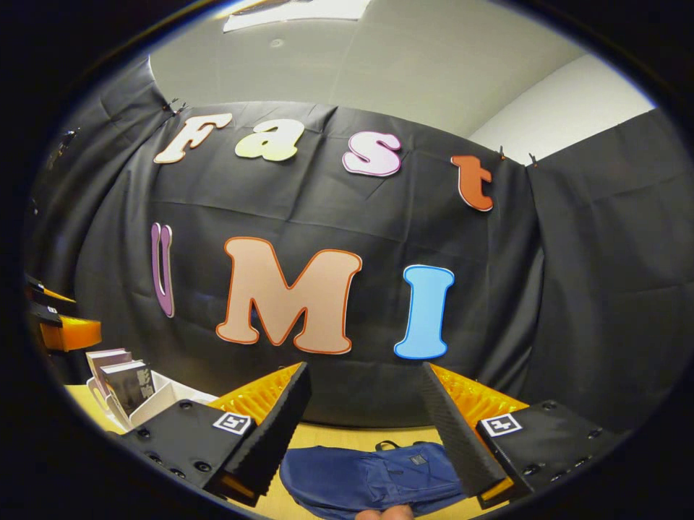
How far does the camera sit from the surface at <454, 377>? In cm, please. In this image, the depth of the surface at <454, 377> is roughly 11.6 centimetres.
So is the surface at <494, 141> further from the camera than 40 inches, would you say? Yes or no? yes
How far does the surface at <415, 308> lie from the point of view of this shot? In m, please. The z-distance from the camera to the surface at <415, 308> is 0.583 metres.
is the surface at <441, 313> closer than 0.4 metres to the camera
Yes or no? no
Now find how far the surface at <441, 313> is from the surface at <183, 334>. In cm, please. The Euclidean distance from the surface at <183, 334> to the surface at <441, 313> measures 75.9 centimetres.
